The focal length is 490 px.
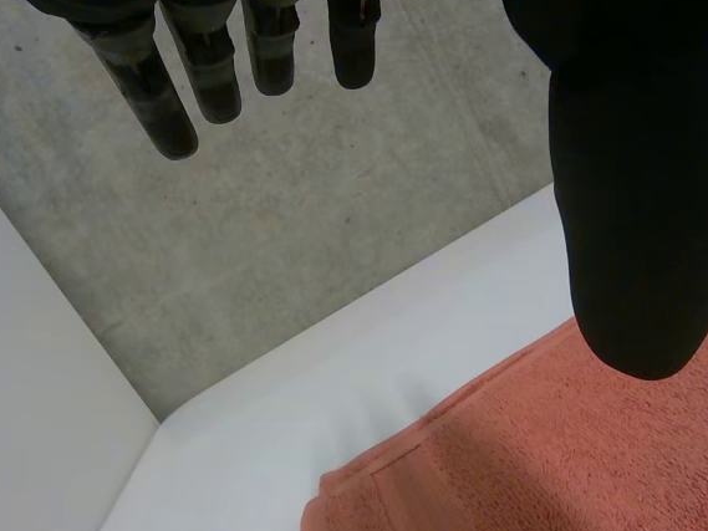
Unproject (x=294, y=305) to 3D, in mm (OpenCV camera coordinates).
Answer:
(-81, 54, 668)

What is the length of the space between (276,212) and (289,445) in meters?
0.343

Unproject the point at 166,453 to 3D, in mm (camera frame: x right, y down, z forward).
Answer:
(-201, 202, 525)

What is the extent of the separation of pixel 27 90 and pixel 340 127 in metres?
0.374

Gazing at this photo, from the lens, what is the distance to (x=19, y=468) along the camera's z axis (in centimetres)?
40.8

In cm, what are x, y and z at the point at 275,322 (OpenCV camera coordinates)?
(-10.6, 7.8, 66.9)

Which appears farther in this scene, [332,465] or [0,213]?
[0,213]

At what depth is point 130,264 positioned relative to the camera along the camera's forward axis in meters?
0.636

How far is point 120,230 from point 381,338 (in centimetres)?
37.3

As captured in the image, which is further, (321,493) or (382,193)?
(382,193)

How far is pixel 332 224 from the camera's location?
65.9 cm

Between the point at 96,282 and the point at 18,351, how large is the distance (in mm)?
160

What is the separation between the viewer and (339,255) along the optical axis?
2.186ft

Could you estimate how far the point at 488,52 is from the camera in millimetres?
652

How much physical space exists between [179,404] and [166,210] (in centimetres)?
26.1

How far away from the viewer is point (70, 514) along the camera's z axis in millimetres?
422

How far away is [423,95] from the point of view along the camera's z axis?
0.649m

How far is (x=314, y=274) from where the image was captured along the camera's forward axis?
0.666 metres

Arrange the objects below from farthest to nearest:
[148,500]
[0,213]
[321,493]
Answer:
[0,213], [148,500], [321,493]

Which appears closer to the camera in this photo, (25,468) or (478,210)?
(25,468)

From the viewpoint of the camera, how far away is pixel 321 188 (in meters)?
0.650

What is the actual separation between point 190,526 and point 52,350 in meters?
0.295

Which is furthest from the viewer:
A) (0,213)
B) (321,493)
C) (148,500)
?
(0,213)
